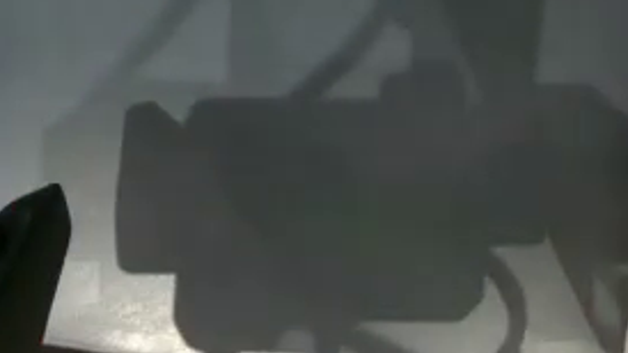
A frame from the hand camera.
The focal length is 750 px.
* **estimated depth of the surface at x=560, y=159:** 17.2 centimeters
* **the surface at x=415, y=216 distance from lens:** 17.2 centimeters
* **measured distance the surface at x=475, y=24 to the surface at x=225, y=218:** 7.1 centimeters
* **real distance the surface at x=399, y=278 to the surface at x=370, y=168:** 2.6 centimeters
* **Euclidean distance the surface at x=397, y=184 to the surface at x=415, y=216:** 0.8 centimeters
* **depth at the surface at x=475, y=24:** 17.1 centimeters
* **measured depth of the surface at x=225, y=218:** 17.1 centimeters
